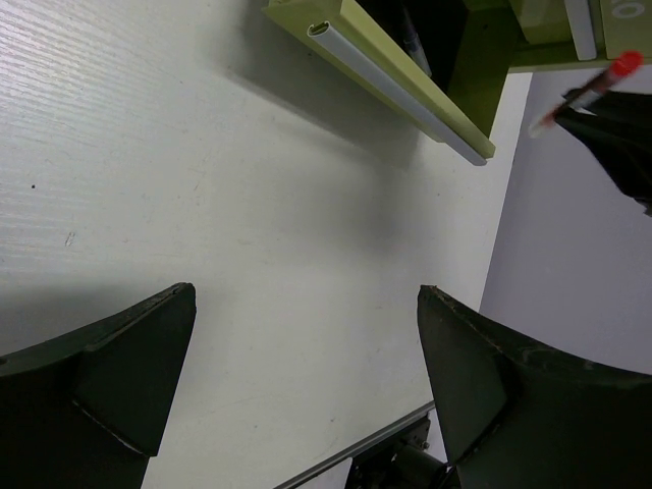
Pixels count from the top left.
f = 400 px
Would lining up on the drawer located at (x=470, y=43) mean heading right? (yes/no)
yes
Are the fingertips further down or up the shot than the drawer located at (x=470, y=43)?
In the shot, the fingertips appear further down.
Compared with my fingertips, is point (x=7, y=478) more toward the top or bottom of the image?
Point (x=7, y=478) is nearer the bottom of the image than the fingertips.
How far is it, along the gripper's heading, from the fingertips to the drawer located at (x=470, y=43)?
Close to 0.309 metres.
